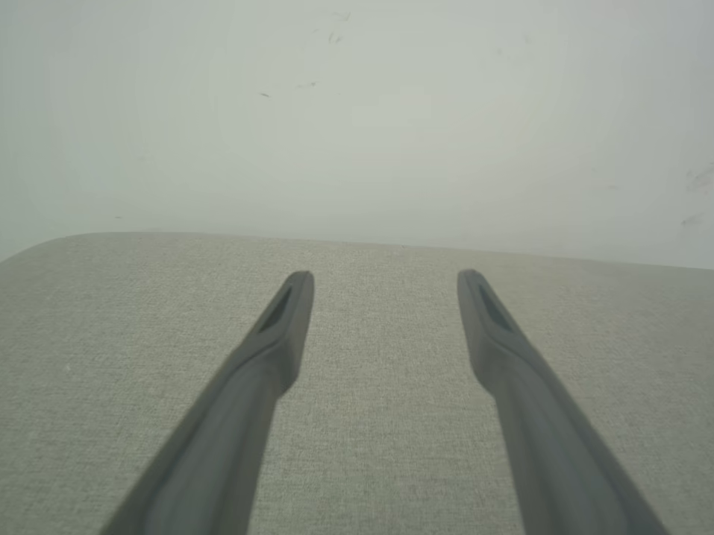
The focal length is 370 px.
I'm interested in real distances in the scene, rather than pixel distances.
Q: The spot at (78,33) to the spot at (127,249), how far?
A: Approximately 37.0 cm
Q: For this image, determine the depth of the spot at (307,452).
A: Approximately 22.6 cm
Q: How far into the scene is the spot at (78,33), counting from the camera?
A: Approximately 55.3 cm
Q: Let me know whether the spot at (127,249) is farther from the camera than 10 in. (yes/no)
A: Yes
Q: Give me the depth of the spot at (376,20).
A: Approximately 53.4 cm
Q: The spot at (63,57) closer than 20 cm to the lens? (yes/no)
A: No
